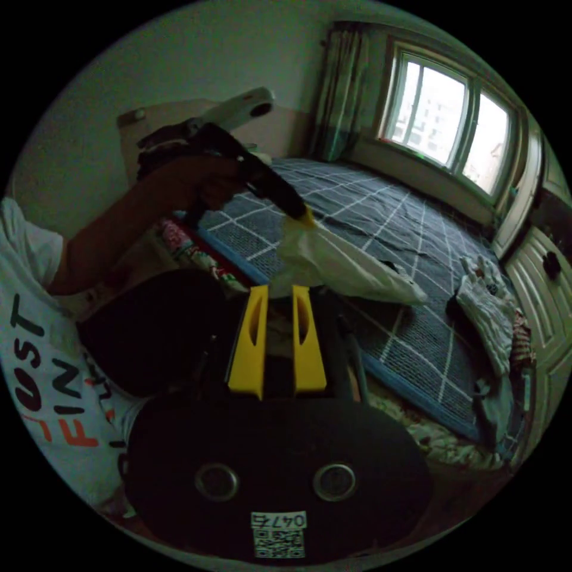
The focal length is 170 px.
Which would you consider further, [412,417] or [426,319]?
[426,319]

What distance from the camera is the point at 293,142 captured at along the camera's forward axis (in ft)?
5.581

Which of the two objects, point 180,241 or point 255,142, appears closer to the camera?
point 180,241

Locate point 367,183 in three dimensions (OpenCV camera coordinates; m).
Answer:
(0.782, -1.042, 1.335)

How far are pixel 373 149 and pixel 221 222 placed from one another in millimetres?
2422

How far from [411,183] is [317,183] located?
1.677m

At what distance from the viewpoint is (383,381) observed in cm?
30.8

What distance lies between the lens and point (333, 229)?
0.670m

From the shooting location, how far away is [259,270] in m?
0.459

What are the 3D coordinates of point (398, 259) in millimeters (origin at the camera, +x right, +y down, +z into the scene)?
(472, -129, 610)

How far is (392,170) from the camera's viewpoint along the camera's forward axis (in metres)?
1.652

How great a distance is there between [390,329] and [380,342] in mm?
61

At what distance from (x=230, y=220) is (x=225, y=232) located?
8.8 cm

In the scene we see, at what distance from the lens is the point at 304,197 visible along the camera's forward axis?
33.00 inches

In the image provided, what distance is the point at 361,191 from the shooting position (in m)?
1.102

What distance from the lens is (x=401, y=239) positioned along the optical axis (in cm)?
72.5

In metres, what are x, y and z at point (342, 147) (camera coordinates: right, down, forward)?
(0.760, -1.947, 1.726)

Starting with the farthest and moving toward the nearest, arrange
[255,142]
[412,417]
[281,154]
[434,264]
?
[281,154] → [255,142] → [434,264] → [412,417]

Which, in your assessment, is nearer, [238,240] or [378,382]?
[378,382]

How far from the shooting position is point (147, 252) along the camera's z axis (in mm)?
547

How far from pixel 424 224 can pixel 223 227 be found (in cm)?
133.0

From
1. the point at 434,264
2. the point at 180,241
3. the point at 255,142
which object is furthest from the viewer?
the point at 255,142

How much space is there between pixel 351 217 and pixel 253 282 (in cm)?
64.6
